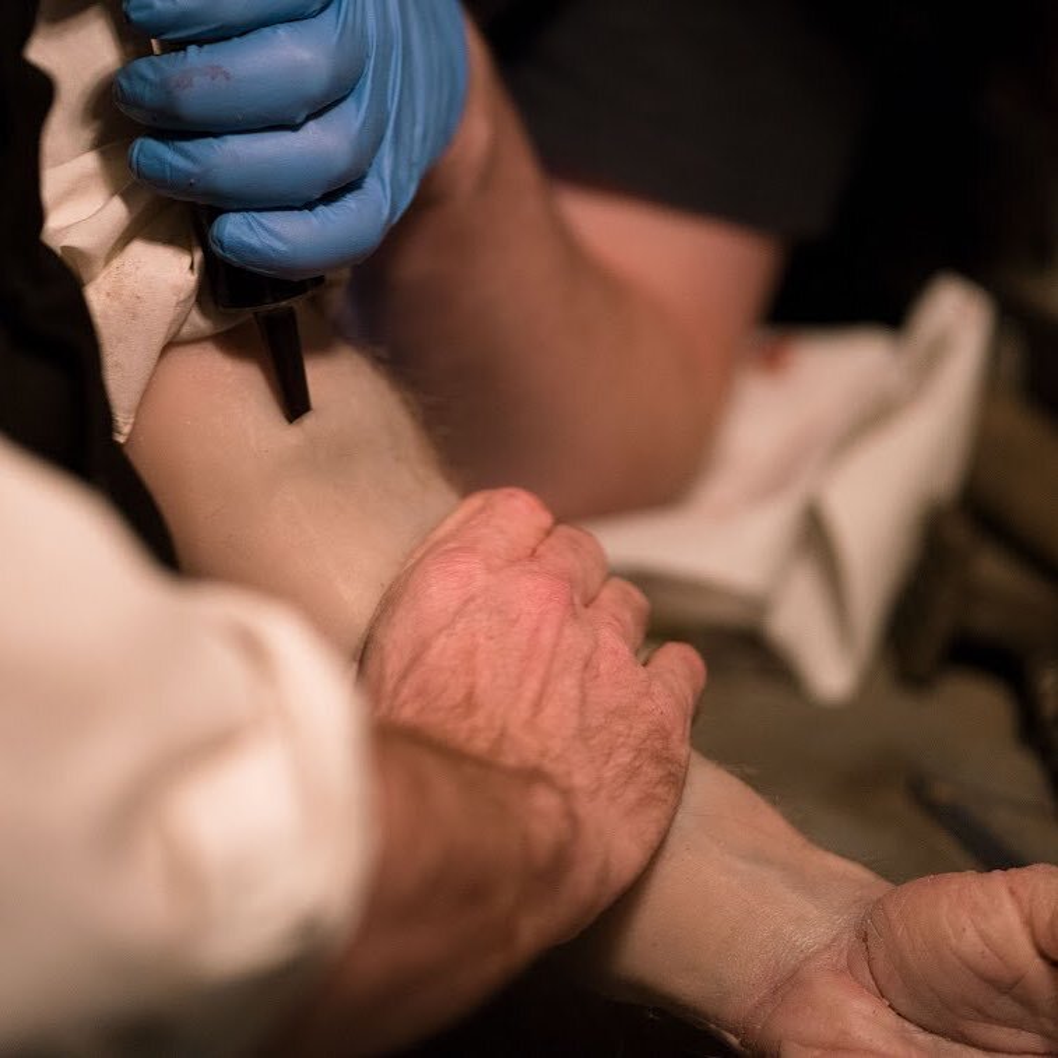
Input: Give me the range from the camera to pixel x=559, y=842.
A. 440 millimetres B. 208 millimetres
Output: A.
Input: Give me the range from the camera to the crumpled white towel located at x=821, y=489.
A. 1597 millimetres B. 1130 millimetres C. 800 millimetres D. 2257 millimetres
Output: C.
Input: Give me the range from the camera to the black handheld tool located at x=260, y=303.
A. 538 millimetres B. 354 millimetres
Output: A.
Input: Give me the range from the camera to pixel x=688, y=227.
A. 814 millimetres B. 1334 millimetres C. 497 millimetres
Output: A.
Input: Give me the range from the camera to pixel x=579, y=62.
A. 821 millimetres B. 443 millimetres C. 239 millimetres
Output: A.
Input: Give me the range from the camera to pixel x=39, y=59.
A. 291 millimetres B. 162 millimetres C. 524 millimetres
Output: C.
